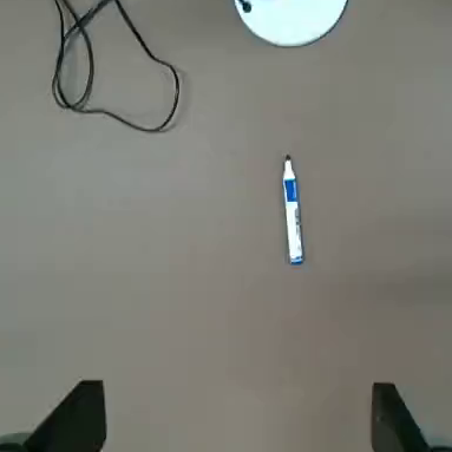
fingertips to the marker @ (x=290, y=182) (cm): 43.4
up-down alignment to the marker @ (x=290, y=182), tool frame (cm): up by 7.1
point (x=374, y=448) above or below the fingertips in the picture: below
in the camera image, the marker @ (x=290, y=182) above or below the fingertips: above
